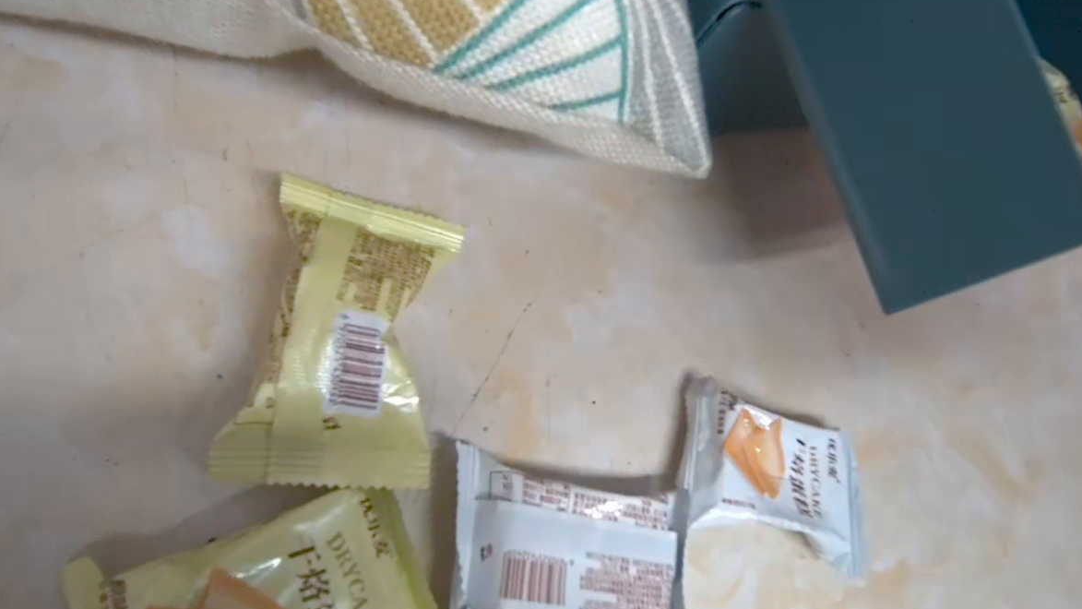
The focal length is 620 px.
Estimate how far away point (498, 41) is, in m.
0.138
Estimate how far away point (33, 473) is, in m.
0.148
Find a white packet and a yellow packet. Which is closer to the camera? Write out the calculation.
White packet: pixel (766, 467), depth ≈ 22.9 cm
Yellow packet: pixel (329, 424), depth ≈ 16.1 cm
Compare the depths: 16.1 < 22.9
Closer: yellow packet
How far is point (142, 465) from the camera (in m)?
0.159
